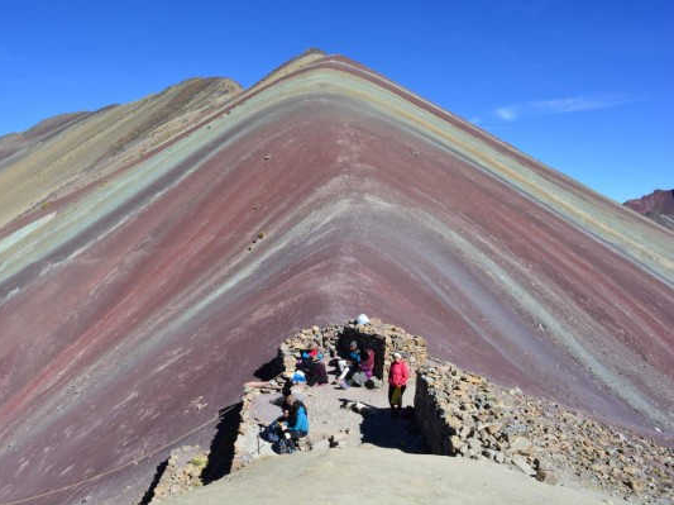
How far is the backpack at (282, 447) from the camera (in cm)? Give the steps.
Endpoints: (272, 446), (295, 446)
Physical span ≈ 36.5 cm
Span in the image = 295 − 272 = 23 px
Focal length ≈ 590 px
Depth = focal length × physical span ÷ span in the image = 590 × 36.5 ÷ 23 = 936.3 cm
